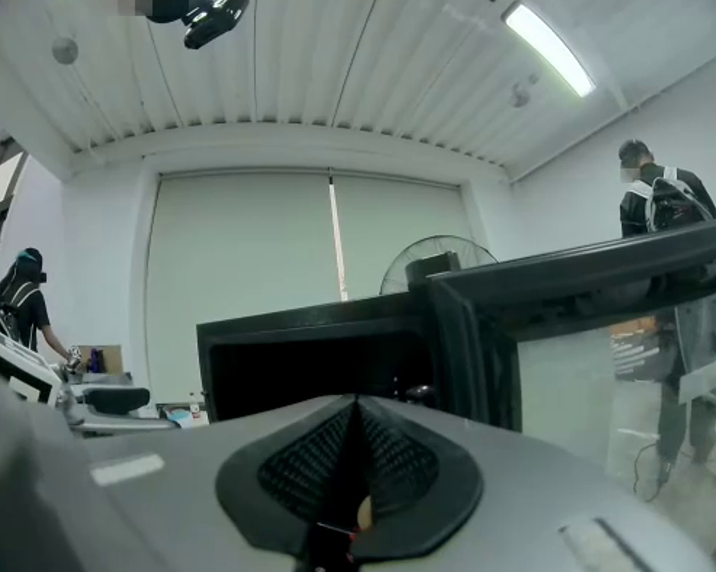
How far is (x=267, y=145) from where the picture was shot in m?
1.660

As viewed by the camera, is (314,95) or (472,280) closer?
(472,280)

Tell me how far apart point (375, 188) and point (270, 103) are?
126.0 cm

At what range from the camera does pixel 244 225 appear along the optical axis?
5.706 ft

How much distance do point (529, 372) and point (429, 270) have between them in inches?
3.42

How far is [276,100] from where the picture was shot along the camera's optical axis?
1448mm

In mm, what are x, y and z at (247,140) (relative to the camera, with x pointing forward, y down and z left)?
(1577, -1269, 952)

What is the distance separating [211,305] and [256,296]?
378 millimetres

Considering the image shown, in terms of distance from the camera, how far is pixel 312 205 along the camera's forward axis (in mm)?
1946

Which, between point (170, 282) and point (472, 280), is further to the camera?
point (170, 282)

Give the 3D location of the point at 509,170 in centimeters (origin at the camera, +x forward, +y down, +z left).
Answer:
(246.7, -159.1, -207.3)

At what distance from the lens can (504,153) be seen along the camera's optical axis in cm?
222.3

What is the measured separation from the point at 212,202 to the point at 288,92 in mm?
1143

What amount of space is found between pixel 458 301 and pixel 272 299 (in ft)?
5.841

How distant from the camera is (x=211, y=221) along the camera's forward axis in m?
1.658

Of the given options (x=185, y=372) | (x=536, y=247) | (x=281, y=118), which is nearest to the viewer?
(x=185, y=372)

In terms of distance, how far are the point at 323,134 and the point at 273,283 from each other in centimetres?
144.4

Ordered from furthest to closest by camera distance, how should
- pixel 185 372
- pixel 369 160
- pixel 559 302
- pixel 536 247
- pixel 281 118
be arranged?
pixel 536 247
pixel 369 160
pixel 281 118
pixel 185 372
pixel 559 302

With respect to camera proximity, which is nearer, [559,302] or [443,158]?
[559,302]

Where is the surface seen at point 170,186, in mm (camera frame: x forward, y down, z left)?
(1580, -943, 1756)

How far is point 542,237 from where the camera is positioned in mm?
2270

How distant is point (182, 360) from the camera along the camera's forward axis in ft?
4.650

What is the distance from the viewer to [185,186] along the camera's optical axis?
1.624 m
